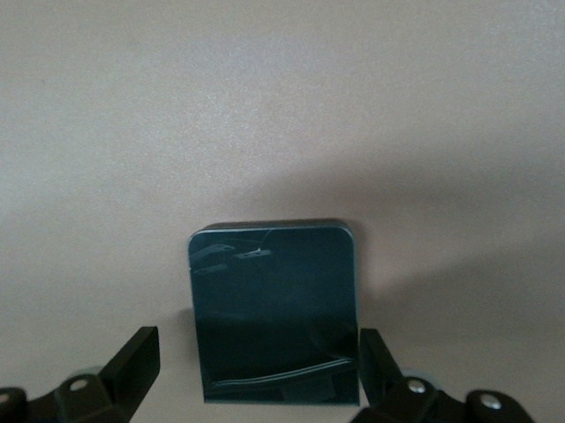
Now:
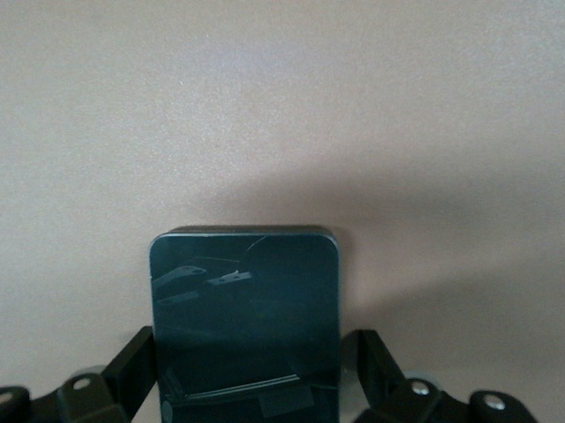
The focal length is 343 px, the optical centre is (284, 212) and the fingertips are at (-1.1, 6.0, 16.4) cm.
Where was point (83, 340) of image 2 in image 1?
[131, 326]
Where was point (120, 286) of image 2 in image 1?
[162, 278]
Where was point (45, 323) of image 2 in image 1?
[98, 312]
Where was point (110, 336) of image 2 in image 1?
[155, 321]
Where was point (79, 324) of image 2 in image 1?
[127, 312]
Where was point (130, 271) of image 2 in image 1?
[170, 265]
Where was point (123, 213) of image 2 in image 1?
[162, 214]
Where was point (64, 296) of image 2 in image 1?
[113, 288]
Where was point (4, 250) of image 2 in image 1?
[62, 249]
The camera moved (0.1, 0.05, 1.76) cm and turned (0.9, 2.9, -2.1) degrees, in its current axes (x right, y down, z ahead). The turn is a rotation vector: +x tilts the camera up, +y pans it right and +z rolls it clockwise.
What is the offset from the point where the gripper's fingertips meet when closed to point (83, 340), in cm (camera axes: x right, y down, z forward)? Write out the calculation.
Same point in image 1: (131, 326)
Lens distortion: small, but the point shifts too little to triangulate reliably
Estimated depth ≈ 15.4 cm
Right of the camera ≈ -9.2 cm
Down from the camera ≈ 5.8 cm
From the fingertips = (right, down, depth) − fingertips = (-9.2, 5.8, 15.4) − (-1.1, 6.0, 16.4) = (-8.1, -0.2, -1.0) cm
If I closed now, would that point be between the fingertips? no
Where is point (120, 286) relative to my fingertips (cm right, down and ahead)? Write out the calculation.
Same point in image 1: (162, 278)
Lens distortion: small
With the camera's turn undone = (162, 278) rotated by (-0.9, -2.9, 2.1) degrees = (139, 280)
Disparity in x = 139 − 120 = 19 px
Pixels from centre = 139 − 284 = -145 px
Depth = (focal length × move right − pixels from centre × move ahead) / disparity = (343 × 0.1 − (-145) × 1.76) / 19 = (34.3 − (-255.2)) / 19 = 289.5 / 19 = 15.2 cm
Right of the camera = (x − centre x) × depth / focal length = (120 − 284) × 15.2 / 343 = -7.3 cm
Down from the camera = (y − centre y) × depth / focal length = (286 − 212) × 15.2 / 343 = 3.3 cm
From the fingertips = (right, down, depth) − fingertips = (-7.3, 3.3, 15.2) − (-1.1, 6.0, 16.4) = (-6.2, -2.7, -1.2) cm
If I closed now, would that point be between the fingertips? no
